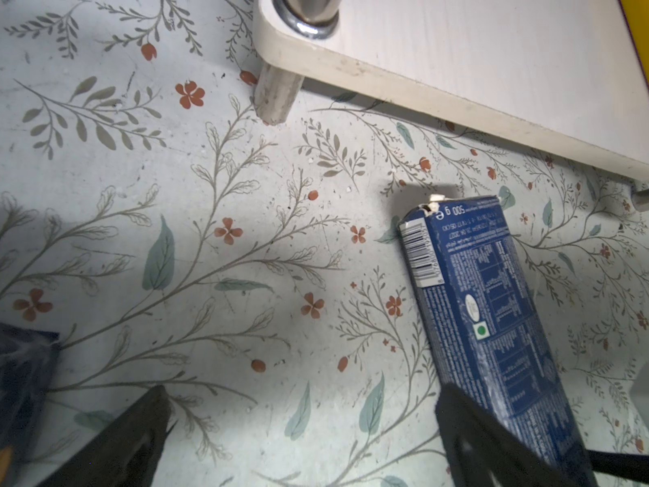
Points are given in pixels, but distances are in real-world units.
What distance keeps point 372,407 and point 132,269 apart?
0.485ft

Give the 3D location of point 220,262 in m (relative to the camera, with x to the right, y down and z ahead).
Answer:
(-0.056, 0.010, 0.142)

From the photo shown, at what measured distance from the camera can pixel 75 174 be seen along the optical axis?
12.1cm

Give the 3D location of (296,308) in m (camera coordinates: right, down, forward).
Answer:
(-0.016, 0.035, 0.155)

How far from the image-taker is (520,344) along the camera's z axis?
17.2 cm

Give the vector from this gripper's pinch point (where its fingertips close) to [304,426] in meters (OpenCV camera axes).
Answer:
(-0.003, 0.040, 0.048)

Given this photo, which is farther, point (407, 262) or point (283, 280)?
point (407, 262)

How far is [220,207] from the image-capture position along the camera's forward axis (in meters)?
0.147

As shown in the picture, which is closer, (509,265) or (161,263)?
(161,263)

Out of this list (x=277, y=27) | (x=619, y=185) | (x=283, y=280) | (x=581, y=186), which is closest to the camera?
(x=277, y=27)

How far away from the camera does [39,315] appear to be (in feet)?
0.347

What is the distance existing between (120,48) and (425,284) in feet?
0.712

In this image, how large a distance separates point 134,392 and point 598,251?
414mm

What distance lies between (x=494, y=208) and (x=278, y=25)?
0.545 ft

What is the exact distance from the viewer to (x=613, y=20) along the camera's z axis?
0.267m

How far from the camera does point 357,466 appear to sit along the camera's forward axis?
151mm

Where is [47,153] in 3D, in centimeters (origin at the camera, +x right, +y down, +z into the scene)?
(-13.1, -4.0, 11.7)

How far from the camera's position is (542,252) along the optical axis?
0.863 feet

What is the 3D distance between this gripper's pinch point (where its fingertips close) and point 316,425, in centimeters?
6.5

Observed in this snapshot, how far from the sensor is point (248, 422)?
13.2 cm

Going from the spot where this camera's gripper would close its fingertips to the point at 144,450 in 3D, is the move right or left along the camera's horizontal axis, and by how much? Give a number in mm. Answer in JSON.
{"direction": "left", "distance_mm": 46}

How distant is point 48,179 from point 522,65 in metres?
0.272

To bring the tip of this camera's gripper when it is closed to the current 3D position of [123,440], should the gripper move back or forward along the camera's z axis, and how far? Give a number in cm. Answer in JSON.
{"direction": "back", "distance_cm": 2.8}

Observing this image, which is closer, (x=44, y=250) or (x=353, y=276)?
(x=44, y=250)

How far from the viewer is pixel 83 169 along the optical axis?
0.402 feet

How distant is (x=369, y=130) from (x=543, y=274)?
19.6 centimetres

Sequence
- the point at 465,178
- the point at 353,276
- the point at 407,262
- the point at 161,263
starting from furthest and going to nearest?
the point at 465,178 → the point at 407,262 → the point at 353,276 → the point at 161,263
